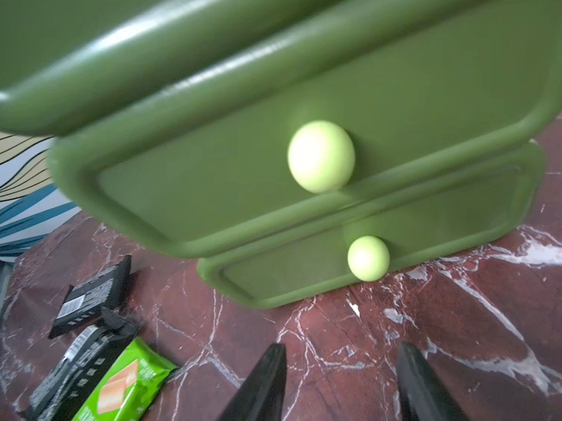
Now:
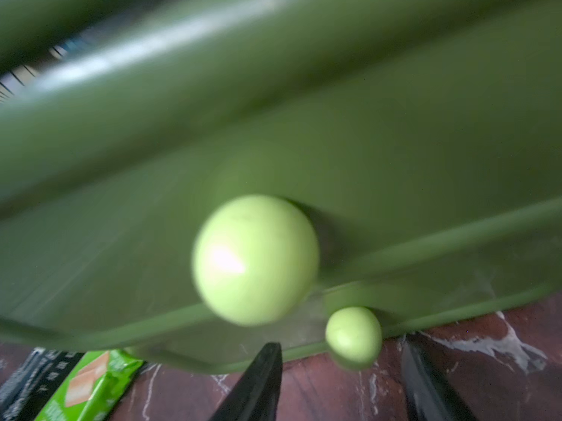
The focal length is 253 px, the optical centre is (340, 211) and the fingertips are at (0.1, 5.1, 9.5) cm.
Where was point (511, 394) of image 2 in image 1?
[532, 416]
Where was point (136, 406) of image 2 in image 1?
[164, 415]
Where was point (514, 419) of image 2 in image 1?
out of view
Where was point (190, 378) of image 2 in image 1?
[215, 388]
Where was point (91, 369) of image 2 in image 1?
[121, 377]
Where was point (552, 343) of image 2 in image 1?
out of view
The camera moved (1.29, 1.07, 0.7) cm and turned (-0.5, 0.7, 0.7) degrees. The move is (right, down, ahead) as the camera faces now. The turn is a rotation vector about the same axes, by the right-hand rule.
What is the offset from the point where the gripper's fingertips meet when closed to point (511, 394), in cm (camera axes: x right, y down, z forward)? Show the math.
Same point in image 1: (532, 416)
Lens distortion: small
Without the rotation = (532, 416) rotated by (0.5, -0.7, -0.7) degrees = (528, 408)
Parallax in x = 528 - 511 = 17 px
Pixels from centre = 528 - 340 = 188 px
Depth = (focal length × move right - pixels from centre × move ahead) / parallax = (253 × 1.29 - 188 × 0.7) / 17 = (326.37 - 131.6) / 17 = 194.77 / 17 = 11.5 cm
Right of the camera ≈ 7.8 cm
Down from the camera ≈ 7.8 cm
Offset = (right, down, depth) - fingertips = (7.8, 7.8, 11.5) - (0.1, 5.1, 9.5) = (7.7, 2.7, 2.0) cm
Would closing now pinch that exact spot? no
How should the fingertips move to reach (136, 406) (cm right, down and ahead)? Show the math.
Same point in image 1: (164, 415)
Lens distortion: small
Without the rotation = (164, 415) rotated by (0.5, -0.7, -0.7) degrees = (163, 415)
Parallax in x = 163 - 136 = 27 px
Pixels from centre = 163 - 340 = -177 px
Depth = (focal length × move right - pixels from centre × move ahead) / parallax = (253 × 1.29 - (-177) × 0.7) / 27 = (326.37 - (-123.9)) / 27 = 450.27 / 27 = 16.7 cm
Right of the camera ≈ -13.5 cm
Down from the camera ≈ 12.1 cm
Offset = (right, down, depth) - fingertips = (-13.5, 12.1, 16.7) - (0.1, 5.1, 9.5) = (-13.6, 7.0, 7.2) cm
Would closing now pinch that exact spot? no
